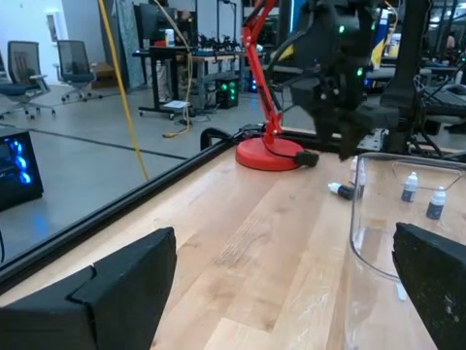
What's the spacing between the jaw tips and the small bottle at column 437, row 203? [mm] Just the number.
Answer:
433
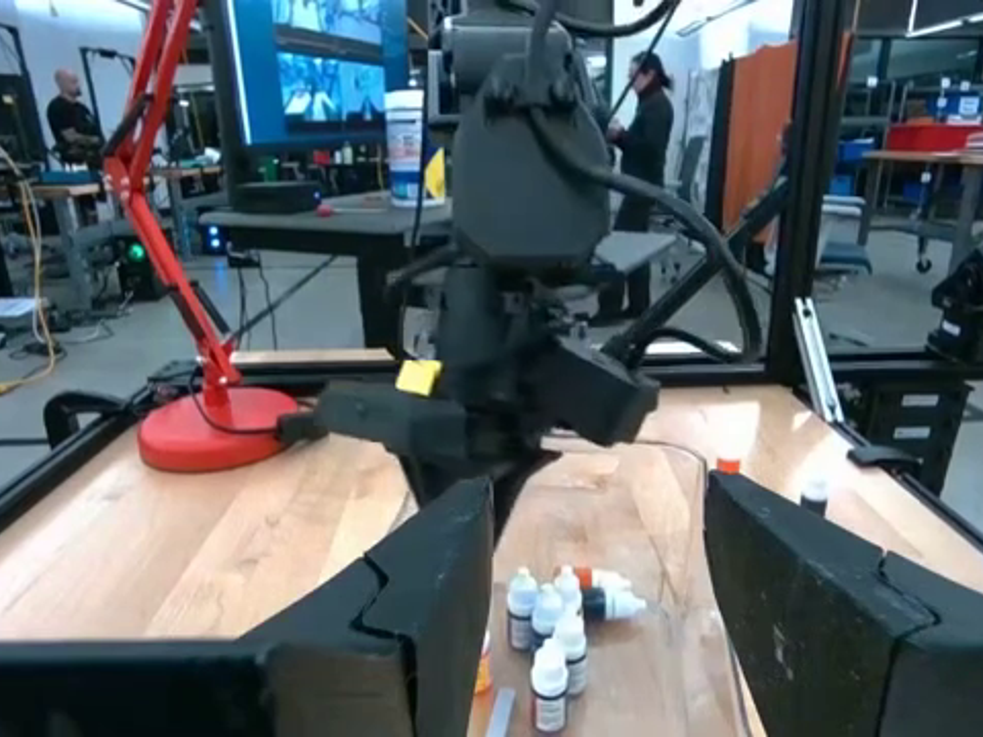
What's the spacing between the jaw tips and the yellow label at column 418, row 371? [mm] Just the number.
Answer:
223
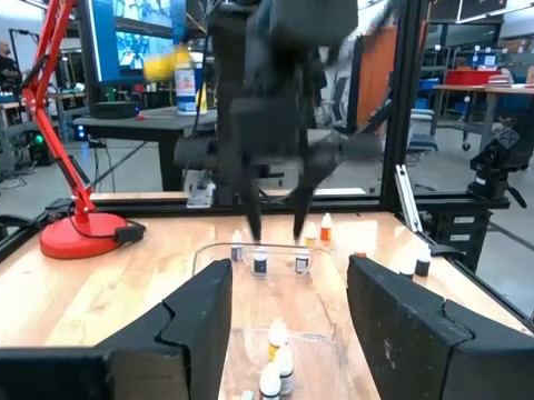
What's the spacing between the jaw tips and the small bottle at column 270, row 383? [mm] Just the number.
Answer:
272
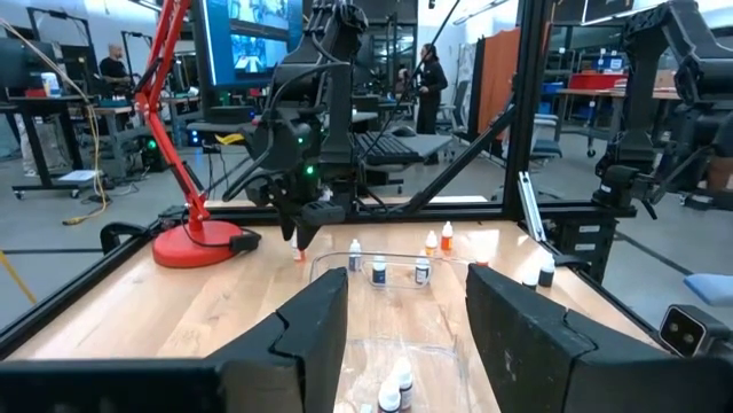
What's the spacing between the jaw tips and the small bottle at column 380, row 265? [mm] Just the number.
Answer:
429
